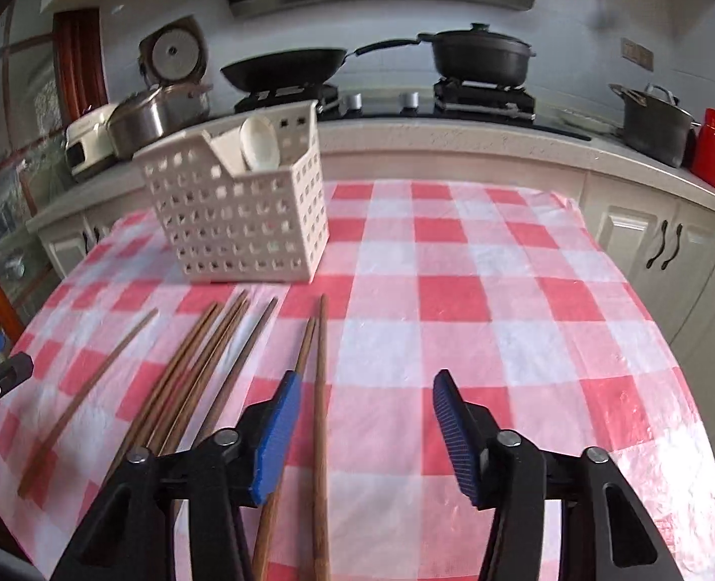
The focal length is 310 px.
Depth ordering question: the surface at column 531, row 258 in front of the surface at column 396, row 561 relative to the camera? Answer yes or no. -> No
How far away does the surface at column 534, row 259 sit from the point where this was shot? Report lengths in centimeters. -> 28.2
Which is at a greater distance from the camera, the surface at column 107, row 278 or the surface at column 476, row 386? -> surface at column 107, row 278
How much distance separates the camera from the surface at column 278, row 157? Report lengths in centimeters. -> 27.3
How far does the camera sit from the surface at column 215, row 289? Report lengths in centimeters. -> 28.3
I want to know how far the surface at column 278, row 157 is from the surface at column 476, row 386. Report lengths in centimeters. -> 25.9
